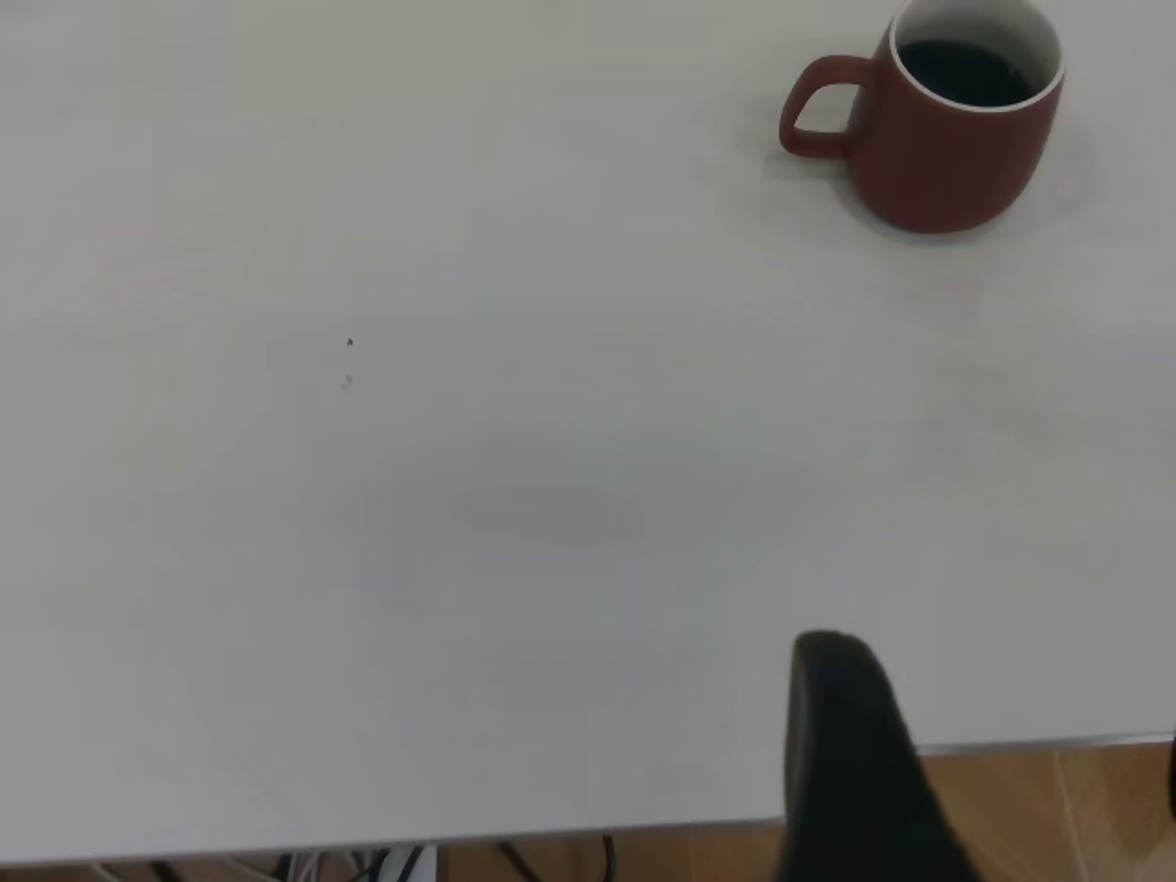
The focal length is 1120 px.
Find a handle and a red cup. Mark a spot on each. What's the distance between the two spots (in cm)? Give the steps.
Handle: at (835, 68), depth ≈ 52.9 cm
Red cup: at (938, 164), depth ≈ 52.1 cm
Gap across the image ≈ 6.5 cm
Depth gap = 52.9 - 52.1 = 0.8 cm
Total distance = √(gap across the image² + depth gap²) = √(6.5² + 0.8²) = 6.5 cm
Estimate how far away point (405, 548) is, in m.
0.499
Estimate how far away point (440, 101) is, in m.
0.613
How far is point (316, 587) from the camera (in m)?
0.492
